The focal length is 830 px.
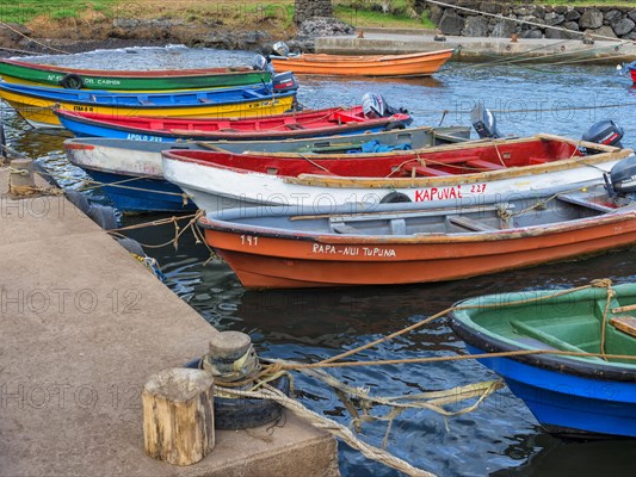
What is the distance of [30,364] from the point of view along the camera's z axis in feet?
17.4

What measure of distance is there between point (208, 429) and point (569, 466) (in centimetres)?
335

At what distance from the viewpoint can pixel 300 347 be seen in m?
8.52

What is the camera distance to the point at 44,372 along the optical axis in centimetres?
519

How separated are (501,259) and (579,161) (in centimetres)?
244

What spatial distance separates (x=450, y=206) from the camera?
10.3 meters

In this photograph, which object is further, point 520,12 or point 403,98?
point 520,12

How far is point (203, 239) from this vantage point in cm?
1061

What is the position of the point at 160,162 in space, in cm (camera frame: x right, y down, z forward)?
(-235, -113, 1244)

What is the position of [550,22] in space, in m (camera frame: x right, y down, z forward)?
(10.95, -10.19, 38.92)

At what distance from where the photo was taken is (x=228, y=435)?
4.53m

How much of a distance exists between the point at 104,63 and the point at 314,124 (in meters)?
20.8

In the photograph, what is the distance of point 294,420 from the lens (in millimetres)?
4761

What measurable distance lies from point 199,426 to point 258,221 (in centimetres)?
547

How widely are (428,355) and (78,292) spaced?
3.57 m

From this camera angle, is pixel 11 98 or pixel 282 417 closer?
pixel 282 417

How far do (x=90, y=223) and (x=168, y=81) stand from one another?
12.8 m

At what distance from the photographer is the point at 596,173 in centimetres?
1172

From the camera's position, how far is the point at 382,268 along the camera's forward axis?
9.64m

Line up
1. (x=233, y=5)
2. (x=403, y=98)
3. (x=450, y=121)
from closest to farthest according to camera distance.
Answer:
(x=450, y=121) < (x=403, y=98) < (x=233, y=5)

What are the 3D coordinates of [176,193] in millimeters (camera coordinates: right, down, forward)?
(-2142, -675, 12591)

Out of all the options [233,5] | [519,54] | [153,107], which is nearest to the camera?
[153,107]

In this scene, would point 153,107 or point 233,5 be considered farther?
point 233,5
